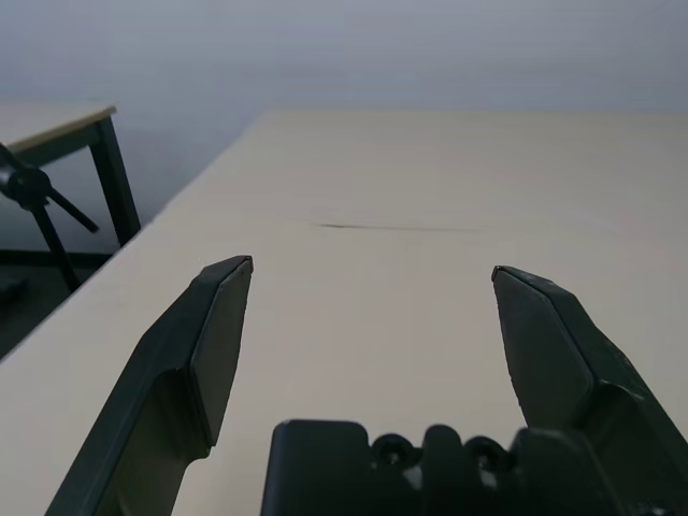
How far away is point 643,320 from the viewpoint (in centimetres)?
28.9

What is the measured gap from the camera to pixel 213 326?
3.46 inches

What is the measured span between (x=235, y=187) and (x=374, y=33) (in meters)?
0.757

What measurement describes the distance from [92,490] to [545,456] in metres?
0.066

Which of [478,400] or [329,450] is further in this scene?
[478,400]

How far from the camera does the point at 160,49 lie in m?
1.224

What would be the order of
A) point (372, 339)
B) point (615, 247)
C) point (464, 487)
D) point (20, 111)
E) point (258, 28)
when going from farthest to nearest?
point (258, 28) → point (20, 111) → point (615, 247) → point (372, 339) → point (464, 487)

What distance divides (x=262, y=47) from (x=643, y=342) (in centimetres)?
117.4

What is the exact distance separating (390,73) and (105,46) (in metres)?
0.852

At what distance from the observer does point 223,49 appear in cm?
118.9

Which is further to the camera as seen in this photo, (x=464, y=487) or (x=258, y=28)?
(x=258, y=28)

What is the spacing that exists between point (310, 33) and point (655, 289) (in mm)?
1062

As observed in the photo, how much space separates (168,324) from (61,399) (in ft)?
0.746

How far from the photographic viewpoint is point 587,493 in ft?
0.197

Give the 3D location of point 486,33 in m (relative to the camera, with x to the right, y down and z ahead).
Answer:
(0.352, -0.561, 1.037)

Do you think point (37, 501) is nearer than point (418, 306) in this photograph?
Yes

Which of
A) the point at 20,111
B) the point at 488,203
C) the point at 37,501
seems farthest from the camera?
the point at 20,111

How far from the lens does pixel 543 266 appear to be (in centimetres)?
35.2

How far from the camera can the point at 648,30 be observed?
974 millimetres

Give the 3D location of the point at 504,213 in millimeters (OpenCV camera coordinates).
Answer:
(168, -49, 441)

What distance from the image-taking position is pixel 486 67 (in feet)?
3.514

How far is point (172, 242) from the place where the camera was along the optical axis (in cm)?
42.2

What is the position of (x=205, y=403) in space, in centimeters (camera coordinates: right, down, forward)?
(-2.6, 2.7, 8.1)
